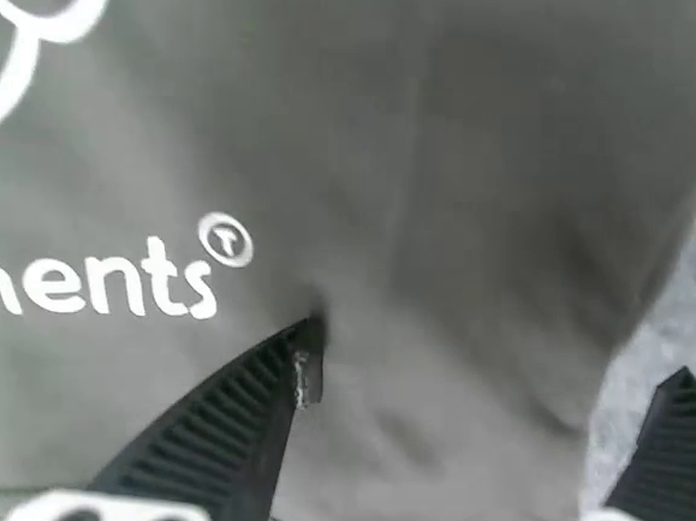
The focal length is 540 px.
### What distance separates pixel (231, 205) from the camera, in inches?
5.0

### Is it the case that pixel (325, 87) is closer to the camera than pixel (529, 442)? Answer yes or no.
Yes.

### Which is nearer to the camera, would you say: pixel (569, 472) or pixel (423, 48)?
pixel (423, 48)

